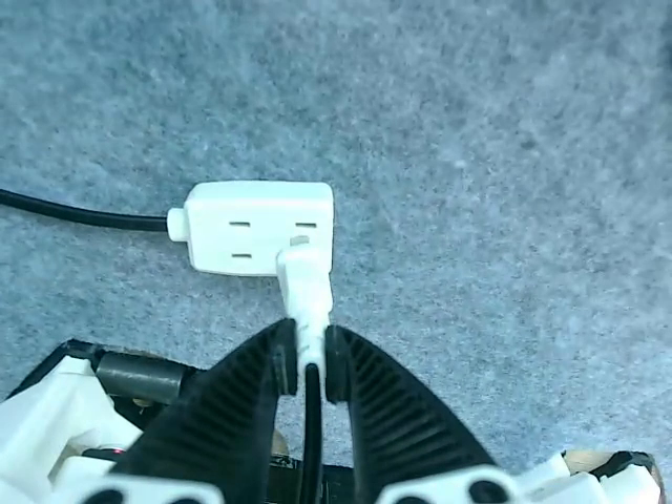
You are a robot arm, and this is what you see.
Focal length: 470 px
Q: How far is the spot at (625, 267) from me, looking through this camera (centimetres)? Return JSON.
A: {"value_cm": 20.0}
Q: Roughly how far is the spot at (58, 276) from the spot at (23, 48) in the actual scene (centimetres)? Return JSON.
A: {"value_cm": 8.4}
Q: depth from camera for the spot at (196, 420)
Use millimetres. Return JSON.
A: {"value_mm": 90}
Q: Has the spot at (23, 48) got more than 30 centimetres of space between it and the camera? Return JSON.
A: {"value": false}
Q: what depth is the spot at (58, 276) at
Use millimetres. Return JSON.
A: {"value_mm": 186}
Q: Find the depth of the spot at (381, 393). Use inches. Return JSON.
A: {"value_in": 4.0}
